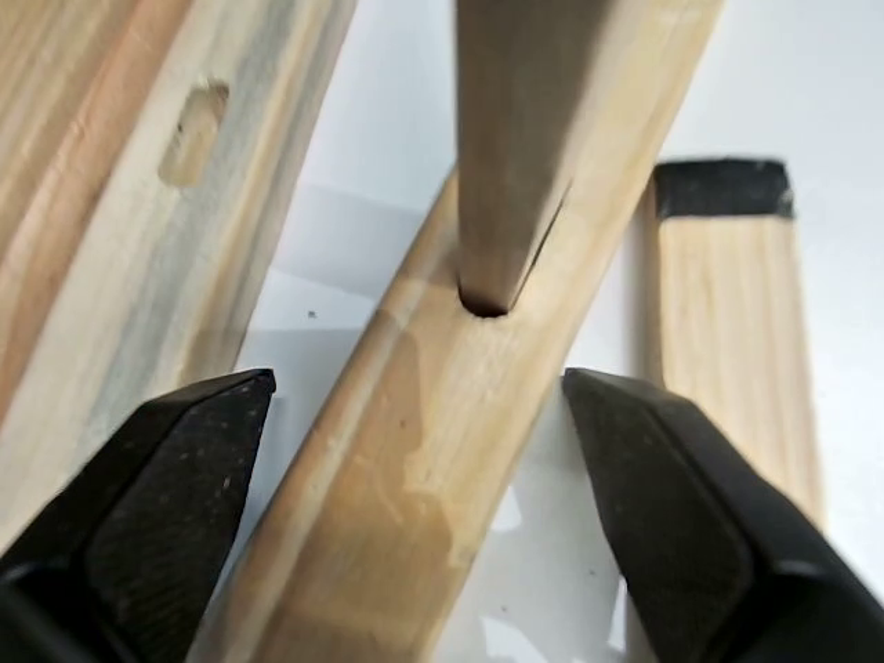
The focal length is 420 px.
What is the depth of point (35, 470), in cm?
10.3
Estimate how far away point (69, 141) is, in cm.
12.7
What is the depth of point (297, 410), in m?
0.12
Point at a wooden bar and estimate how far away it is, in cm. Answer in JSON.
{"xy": [351, 572], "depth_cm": 7.9}
